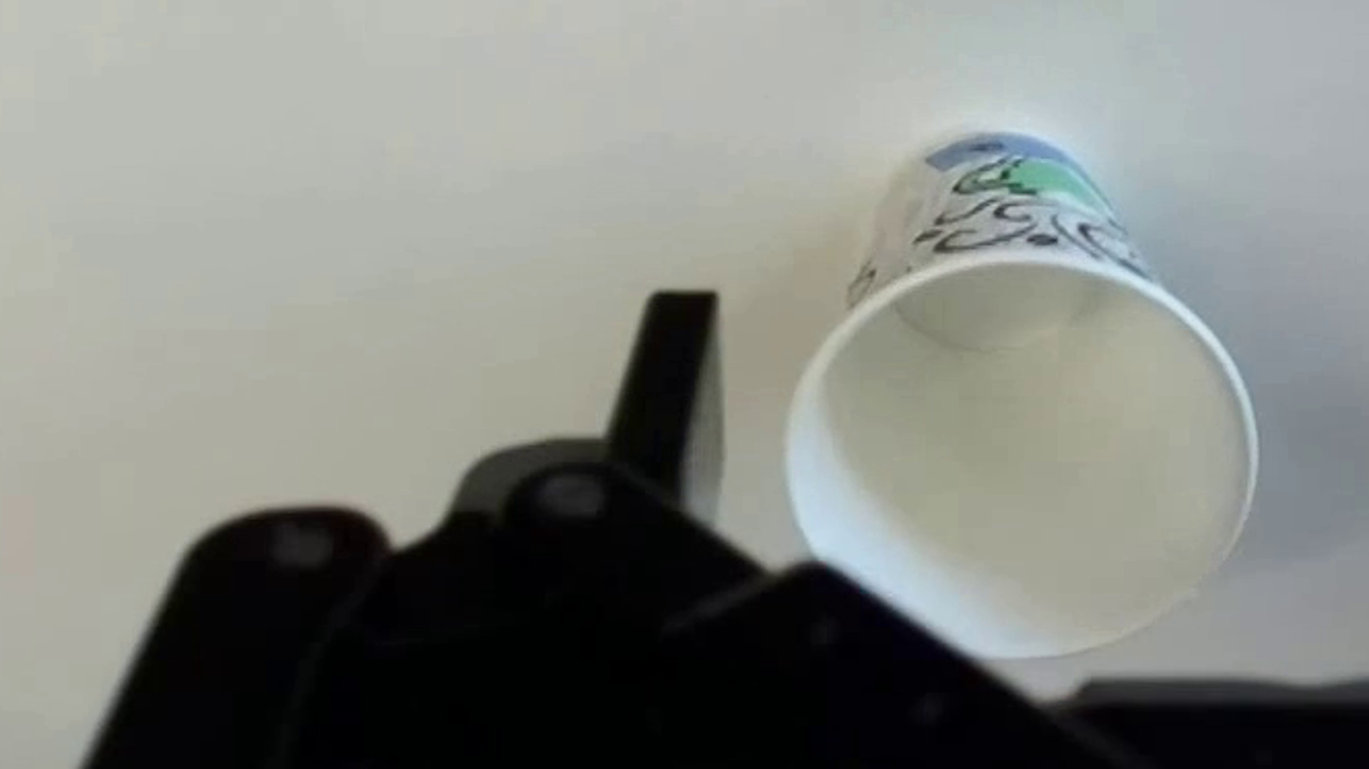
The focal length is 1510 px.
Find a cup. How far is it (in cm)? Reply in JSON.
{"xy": [1023, 425], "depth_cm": 35.9}
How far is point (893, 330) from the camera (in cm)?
38.8
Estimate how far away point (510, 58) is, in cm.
38.1
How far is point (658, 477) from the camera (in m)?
0.12
